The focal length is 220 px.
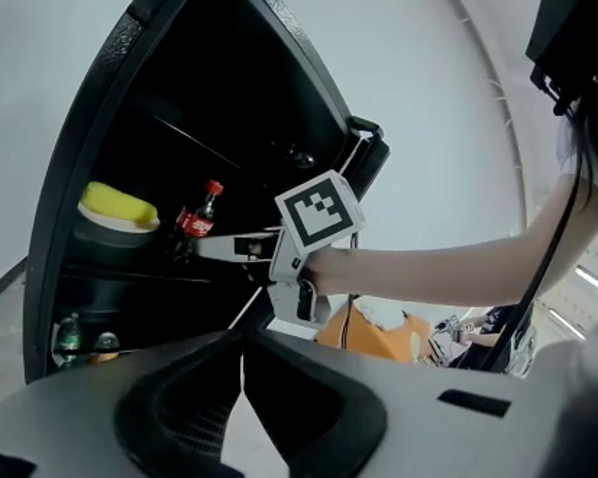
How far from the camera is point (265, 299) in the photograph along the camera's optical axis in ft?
1.37

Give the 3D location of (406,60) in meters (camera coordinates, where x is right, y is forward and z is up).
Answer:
(0.651, 0.985, 0.949)

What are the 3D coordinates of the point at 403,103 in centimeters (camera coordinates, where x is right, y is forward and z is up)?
(61.0, 108.1, 72.0)

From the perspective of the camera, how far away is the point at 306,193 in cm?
21.4

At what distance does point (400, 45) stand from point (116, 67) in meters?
1.43

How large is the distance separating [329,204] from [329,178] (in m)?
0.03

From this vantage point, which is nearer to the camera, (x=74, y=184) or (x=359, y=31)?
(x=74, y=184)

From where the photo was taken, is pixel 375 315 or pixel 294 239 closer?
pixel 294 239

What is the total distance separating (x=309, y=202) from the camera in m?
0.21

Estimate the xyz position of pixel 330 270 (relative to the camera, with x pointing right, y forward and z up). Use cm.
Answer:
(3.5, 24.2, -3.4)

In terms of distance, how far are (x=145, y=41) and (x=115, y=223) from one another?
11.92 inches

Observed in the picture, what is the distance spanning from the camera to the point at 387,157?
38.1 cm

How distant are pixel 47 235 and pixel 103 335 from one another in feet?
1.39

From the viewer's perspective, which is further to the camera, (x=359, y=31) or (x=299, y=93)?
(x=359, y=31)

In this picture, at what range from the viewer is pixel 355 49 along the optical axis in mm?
848

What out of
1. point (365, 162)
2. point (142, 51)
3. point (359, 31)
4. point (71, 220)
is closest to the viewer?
point (142, 51)

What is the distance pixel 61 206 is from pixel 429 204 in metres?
1.80

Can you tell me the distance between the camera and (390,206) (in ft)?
4.37

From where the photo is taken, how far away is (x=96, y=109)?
10.2cm

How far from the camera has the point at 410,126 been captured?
1165 millimetres

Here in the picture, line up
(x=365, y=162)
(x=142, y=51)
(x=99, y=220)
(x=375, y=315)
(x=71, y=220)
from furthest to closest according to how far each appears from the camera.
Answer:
(x=375, y=315) → (x=365, y=162) → (x=99, y=220) → (x=71, y=220) → (x=142, y=51)

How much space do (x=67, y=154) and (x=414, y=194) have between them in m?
1.61

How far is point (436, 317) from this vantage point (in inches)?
89.15
